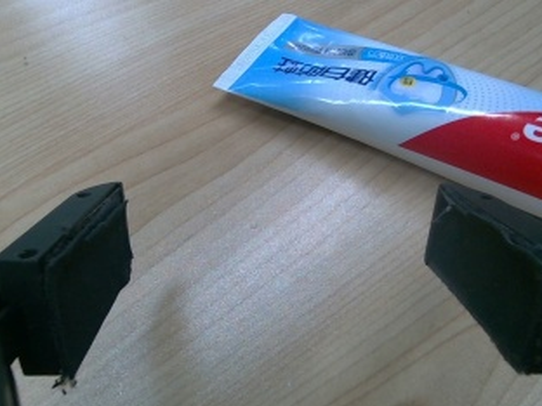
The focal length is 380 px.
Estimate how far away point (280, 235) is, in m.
0.136
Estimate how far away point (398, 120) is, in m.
0.132
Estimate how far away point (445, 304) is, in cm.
12.4
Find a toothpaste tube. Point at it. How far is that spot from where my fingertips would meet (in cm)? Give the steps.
Where the fingertips would meet: pixel (272, 192), depth: about 10.8 cm
Toothpaste tube: pixel (520, 143), depth: about 11.9 cm
Ahead = object depth - fingertip depth = 11.9 - 10.8 = 1.1 cm
Right of the fingertips: about 7.9 cm
Down from the fingertips: about -1.6 cm
Total distance = sqrt(ahead^2 + right^2 + down^2) = sqrt(1.1^2 + 7.9^2 + (-1.6)^2) = 8.1 cm
